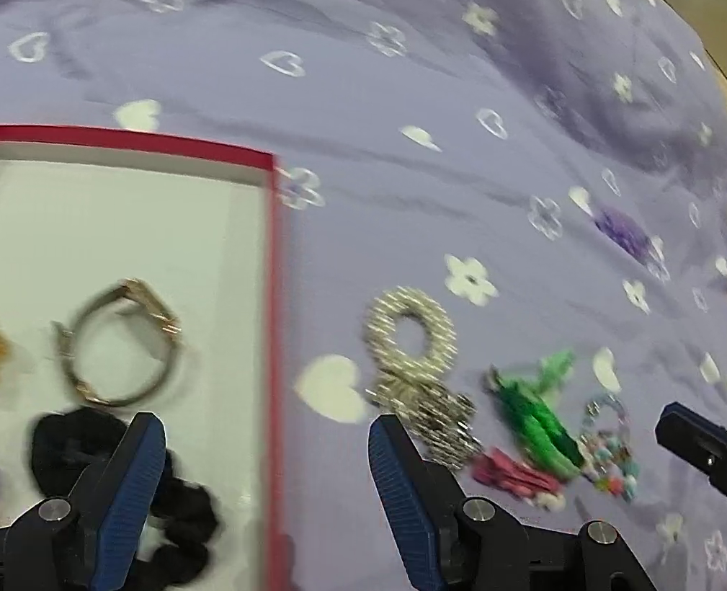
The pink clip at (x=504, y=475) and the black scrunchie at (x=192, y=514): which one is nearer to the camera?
The black scrunchie
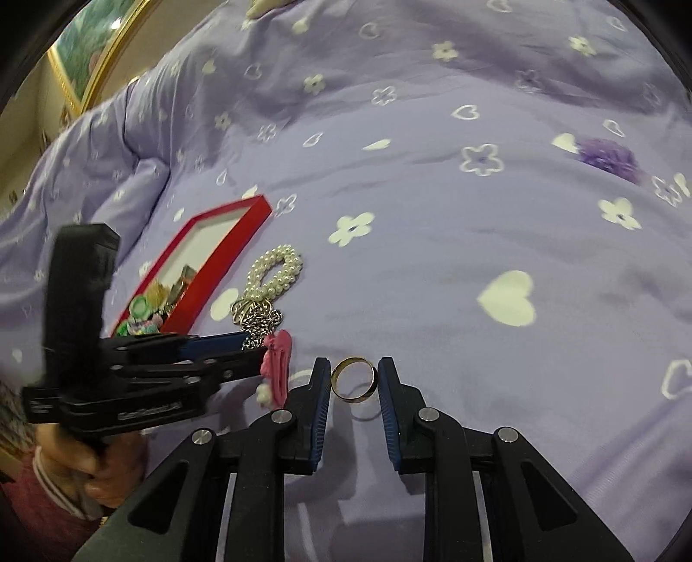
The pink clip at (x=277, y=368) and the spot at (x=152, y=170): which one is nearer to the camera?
The pink clip at (x=277, y=368)
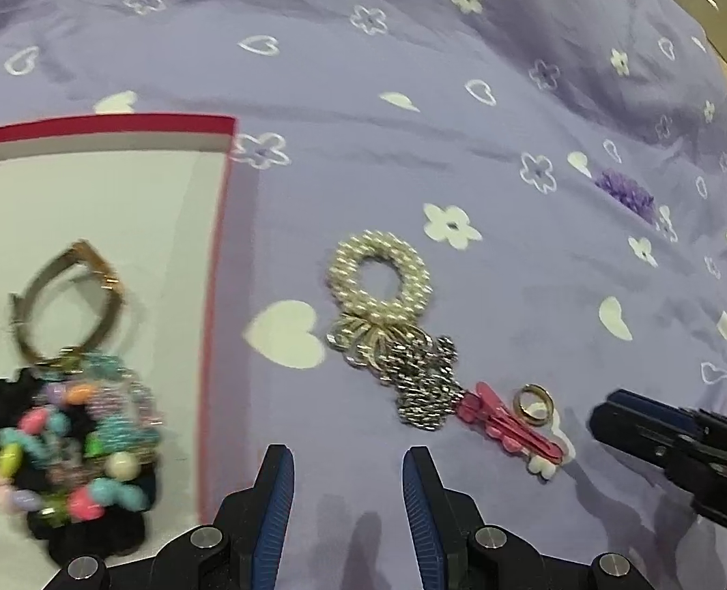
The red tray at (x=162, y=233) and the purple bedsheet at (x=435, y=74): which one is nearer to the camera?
The red tray
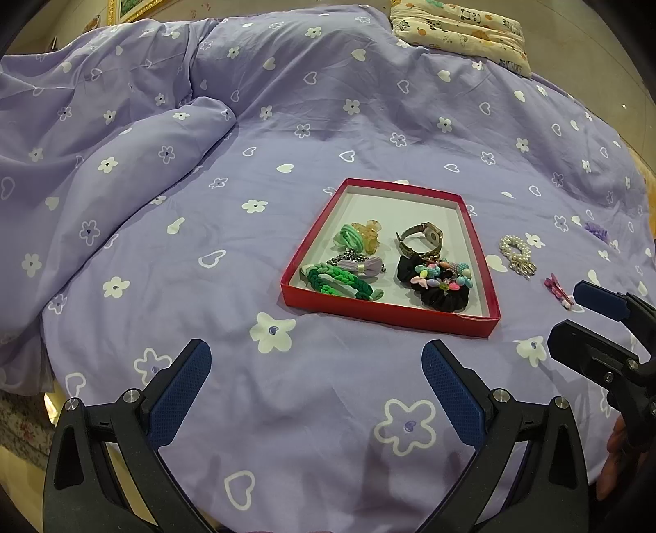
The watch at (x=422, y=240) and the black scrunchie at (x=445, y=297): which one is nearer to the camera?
The black scrunchie
